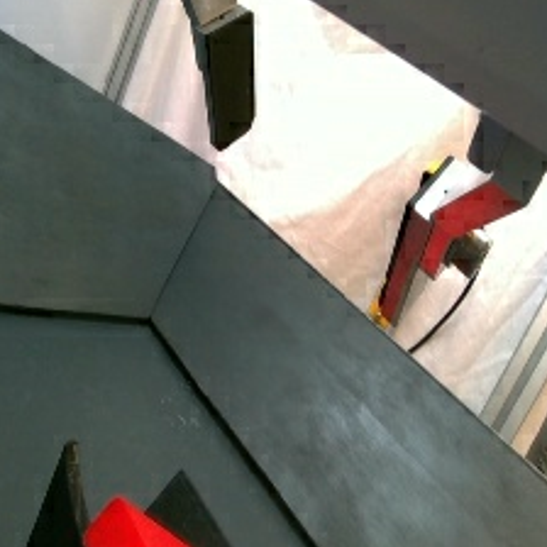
<question>Which is the more faraway one, pixel (274, 479) or pixel (494, 345)?</question>
<answer>pixel (494, 345)</answer>
<question>I need the actual distance from pixel (199, 460) to pixel (15, 179), not the on-screen one. Give it in cm. A rough figure will do.</question>
<answer>27 cm</answer>
<question>How far does the camera sit from pixel (199, 460)? Give it in cm. A rough figure will do.</question>
<answer>36 cm</answer>
<question>Find the depth of pixel (164, 169). Give it in cm. A rough figure will do.</question>
<answer>54 cm</answer>
<question>Need depth of pixel (172, 357) from the camera. Give it in cm. A rough figure will do.</question>
<answer>47 cm</answer>
<question>Guess how far pixel (15, 179) is from the lens. Give it in cm. A rough figure will do.</question>
<answer>37 cm</answer>
